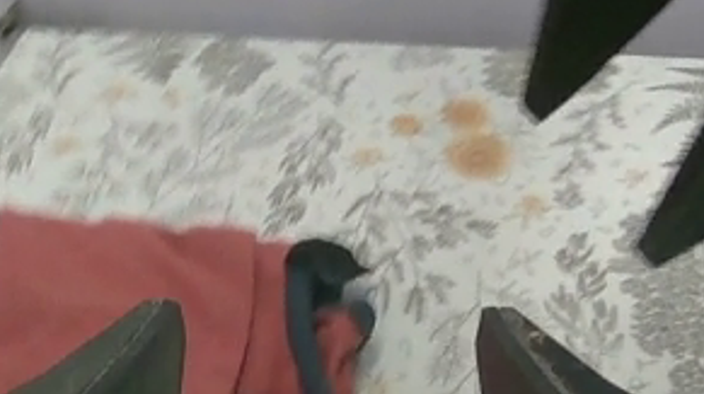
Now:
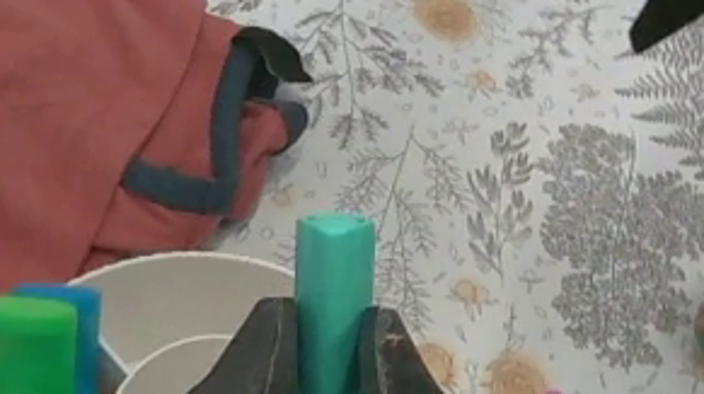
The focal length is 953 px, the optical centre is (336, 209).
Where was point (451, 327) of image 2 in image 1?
out of view
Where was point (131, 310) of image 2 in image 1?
out of view
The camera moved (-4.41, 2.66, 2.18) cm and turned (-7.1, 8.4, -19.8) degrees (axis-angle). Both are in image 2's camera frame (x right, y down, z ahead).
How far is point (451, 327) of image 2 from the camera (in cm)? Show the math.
Match in image 1: out of view, so can't triangulate
Estimated depth ≈ 43.2 cm
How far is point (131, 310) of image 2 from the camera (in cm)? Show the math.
Match in image 1: out of view, so can't triangulate
Estimated depth ≈ 30.4 cm
